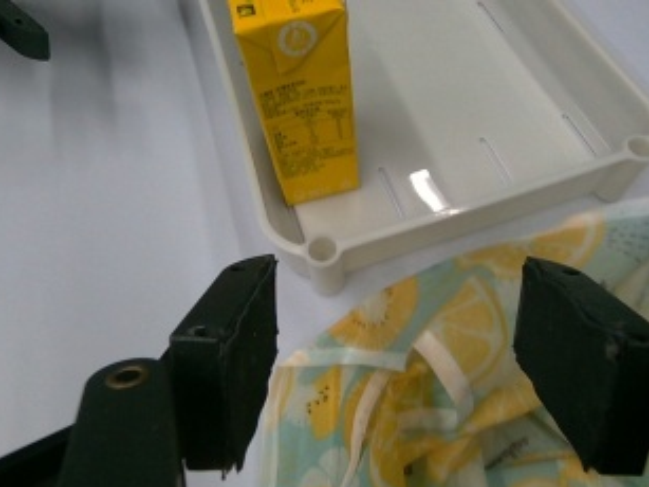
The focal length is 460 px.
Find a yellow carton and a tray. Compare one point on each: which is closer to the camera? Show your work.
Yellow carton: pixel (288, 30), depth ≈ 16.3 cm
Tray: pixel (510, 125), depth ≈ 26.5 cm
Compare the depths: 16.3 < 26.5
Closer to the camera: yellow carton
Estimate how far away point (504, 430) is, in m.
0.18
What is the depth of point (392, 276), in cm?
22.7
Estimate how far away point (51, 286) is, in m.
0.23
